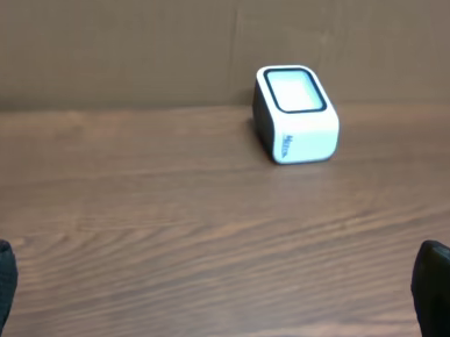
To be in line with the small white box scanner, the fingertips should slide 4.2 inches to the right.
